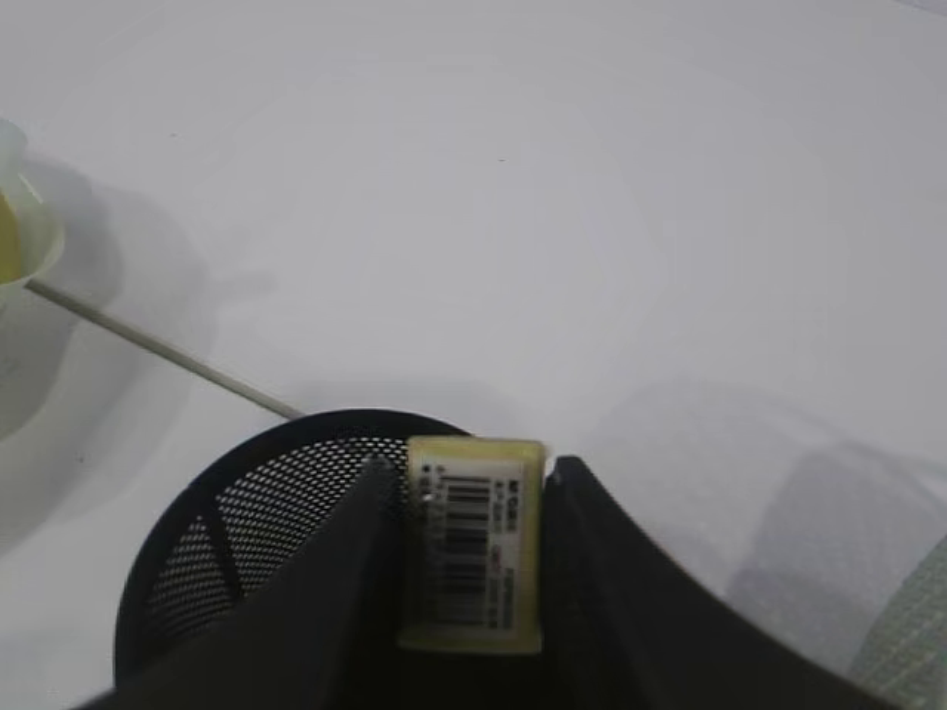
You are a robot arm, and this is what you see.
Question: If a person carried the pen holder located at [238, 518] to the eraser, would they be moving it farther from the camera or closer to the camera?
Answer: Closer.

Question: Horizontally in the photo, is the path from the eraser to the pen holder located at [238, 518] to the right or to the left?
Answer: Left.

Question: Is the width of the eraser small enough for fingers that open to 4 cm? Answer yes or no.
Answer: Yes.

